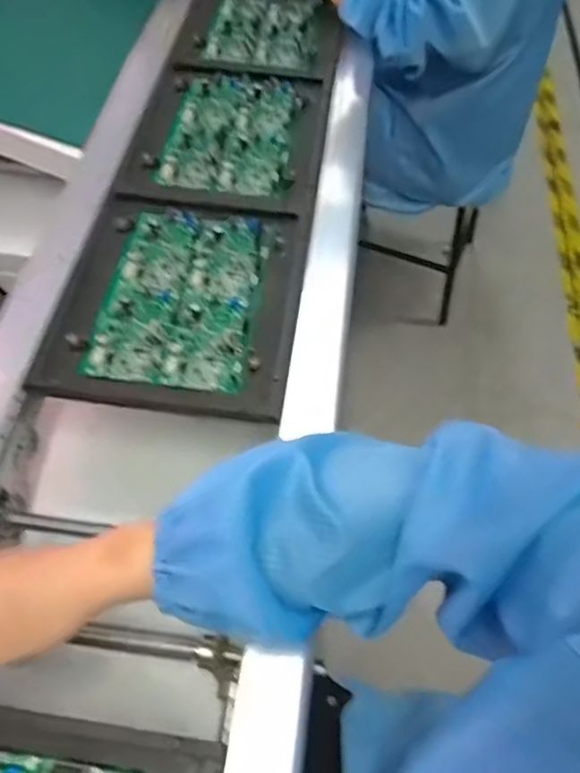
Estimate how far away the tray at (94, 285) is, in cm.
60.8
